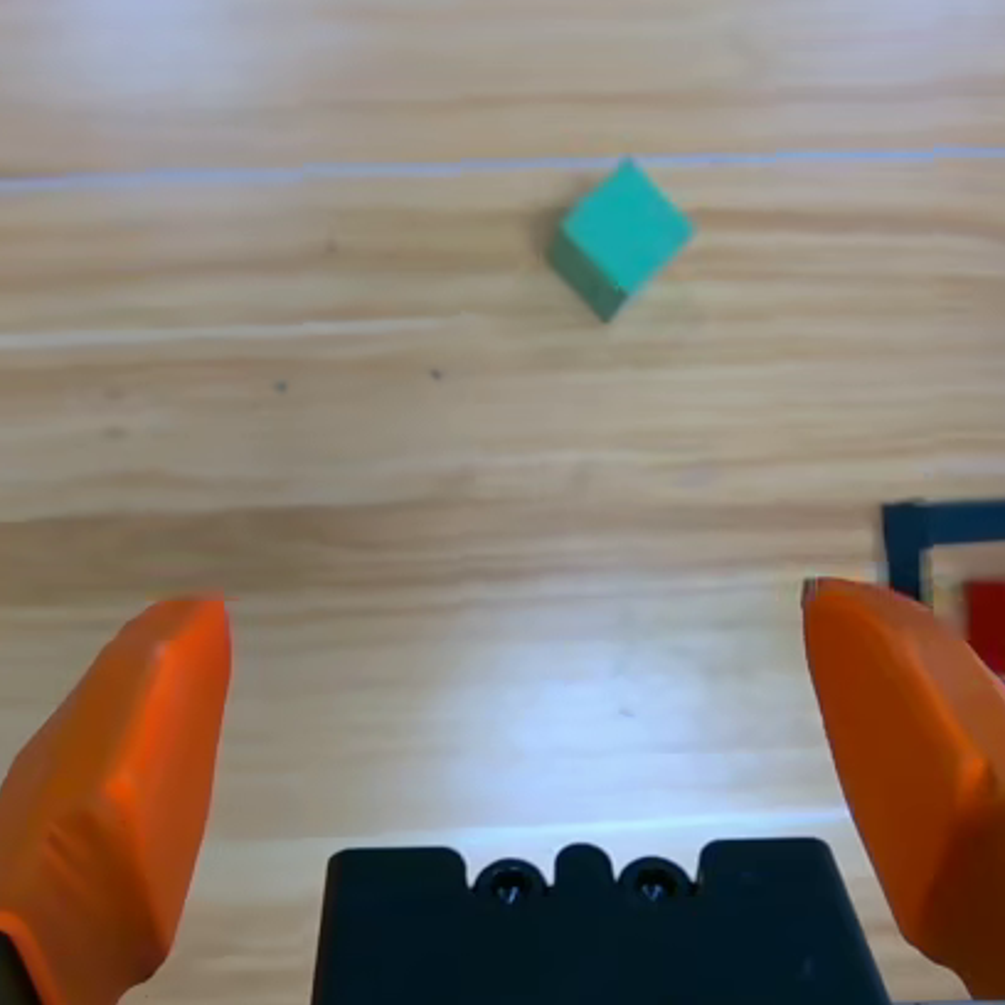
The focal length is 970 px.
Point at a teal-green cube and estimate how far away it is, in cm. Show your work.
Position in the image: (621, 230)
Endpoints: (570, 282), (664, 195)
Size in the image = √((664 − 570)² + (282 − 195)²) = 128 px
Physical size ≈ 5.0 cm
Distance from the camera = focal length × physical size ÷ size in the image = 970 × 5.0 ÷ 128 = 37.9 cm
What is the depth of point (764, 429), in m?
0.420
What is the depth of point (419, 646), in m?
0.411
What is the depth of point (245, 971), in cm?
40.4
